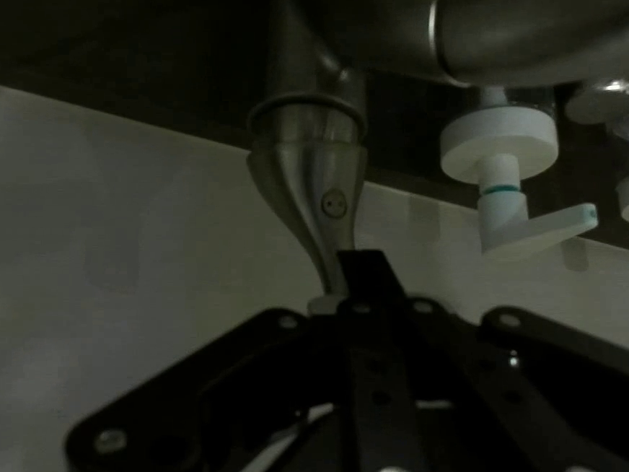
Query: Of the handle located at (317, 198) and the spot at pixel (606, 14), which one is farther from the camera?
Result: handle located at (317, 198)
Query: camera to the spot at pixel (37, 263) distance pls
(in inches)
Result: 10.6
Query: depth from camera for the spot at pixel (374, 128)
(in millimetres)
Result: 327
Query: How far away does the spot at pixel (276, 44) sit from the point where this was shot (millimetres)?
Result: 220
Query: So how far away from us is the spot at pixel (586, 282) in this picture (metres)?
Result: 0.434
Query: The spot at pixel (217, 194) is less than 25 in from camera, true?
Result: Yes
